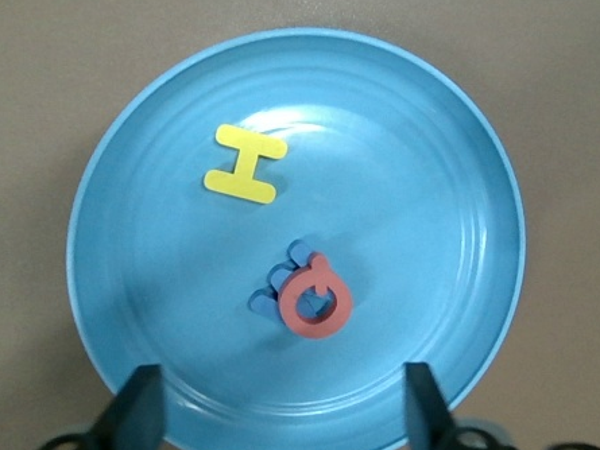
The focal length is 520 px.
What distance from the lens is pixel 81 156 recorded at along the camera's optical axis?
23.1 centimetres

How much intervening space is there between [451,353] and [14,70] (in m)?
0.23

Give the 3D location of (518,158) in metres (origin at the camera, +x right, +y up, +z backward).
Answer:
(0.108, 0.033, -0.252)

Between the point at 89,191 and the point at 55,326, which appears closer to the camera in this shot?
the point at 89,191

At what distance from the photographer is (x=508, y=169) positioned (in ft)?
0.74

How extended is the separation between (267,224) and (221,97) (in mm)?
60

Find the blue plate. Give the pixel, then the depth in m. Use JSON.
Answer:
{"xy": [425, 213], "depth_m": 0.246}

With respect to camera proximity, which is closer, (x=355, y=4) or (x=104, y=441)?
(x=104, y=441)

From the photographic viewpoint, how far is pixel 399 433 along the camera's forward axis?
25.0cm

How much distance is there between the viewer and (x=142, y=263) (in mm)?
236

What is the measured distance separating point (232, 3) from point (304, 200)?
9.3cm

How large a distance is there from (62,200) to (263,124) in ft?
0.31

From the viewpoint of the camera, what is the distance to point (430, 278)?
25.2cm

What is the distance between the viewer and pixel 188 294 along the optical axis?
24.3 cm

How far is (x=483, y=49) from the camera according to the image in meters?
0.24

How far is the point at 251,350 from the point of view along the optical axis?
0.25 meters

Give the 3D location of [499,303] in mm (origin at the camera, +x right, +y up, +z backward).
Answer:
(93, -37, -242)

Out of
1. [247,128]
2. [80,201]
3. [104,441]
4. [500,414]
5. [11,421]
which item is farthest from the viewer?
[500,414]

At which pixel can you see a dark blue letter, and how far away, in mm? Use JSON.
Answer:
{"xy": [278, 280], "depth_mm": 240}
